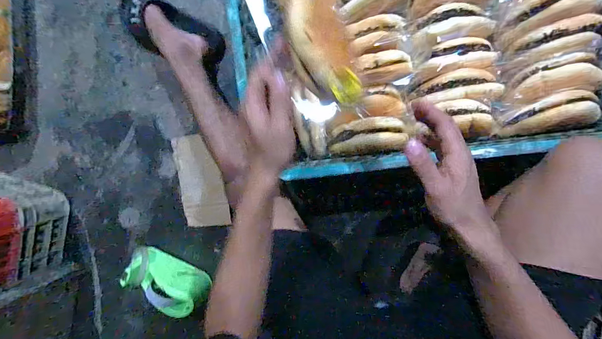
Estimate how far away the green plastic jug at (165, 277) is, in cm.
80.2
